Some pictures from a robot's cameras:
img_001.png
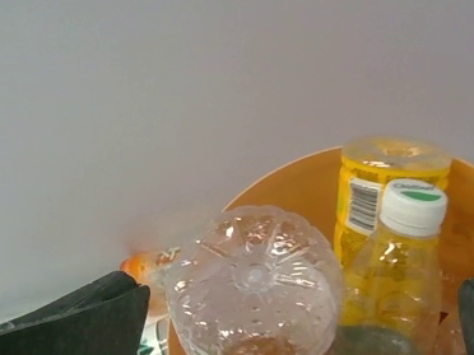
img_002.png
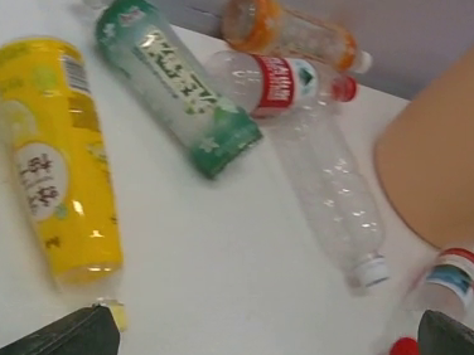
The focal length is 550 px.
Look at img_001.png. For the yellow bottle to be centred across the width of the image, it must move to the left.
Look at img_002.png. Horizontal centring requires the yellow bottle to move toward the right.
